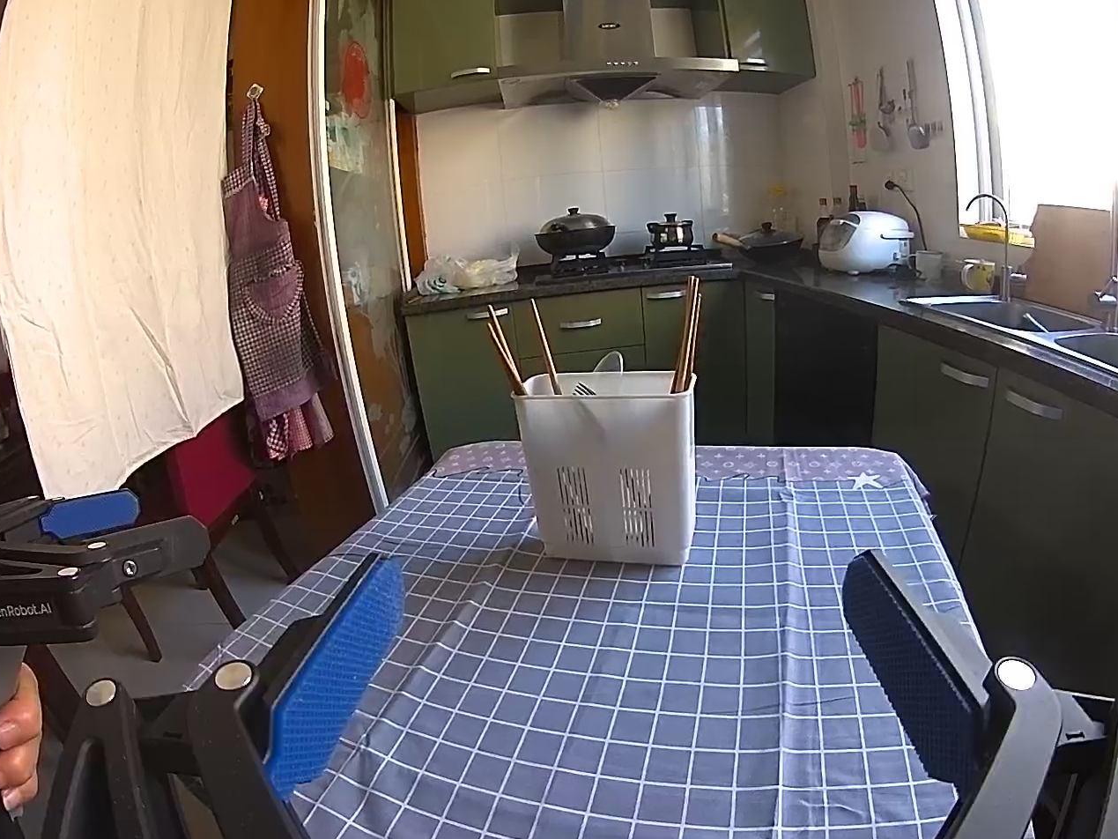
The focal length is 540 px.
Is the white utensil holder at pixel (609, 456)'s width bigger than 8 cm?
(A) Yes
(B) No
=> A
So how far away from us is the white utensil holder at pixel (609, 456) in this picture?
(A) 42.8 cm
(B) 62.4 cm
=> A
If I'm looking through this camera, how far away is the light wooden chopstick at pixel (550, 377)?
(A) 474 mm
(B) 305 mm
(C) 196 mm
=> A
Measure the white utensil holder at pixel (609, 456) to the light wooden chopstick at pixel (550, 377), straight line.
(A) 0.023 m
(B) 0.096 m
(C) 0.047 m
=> B
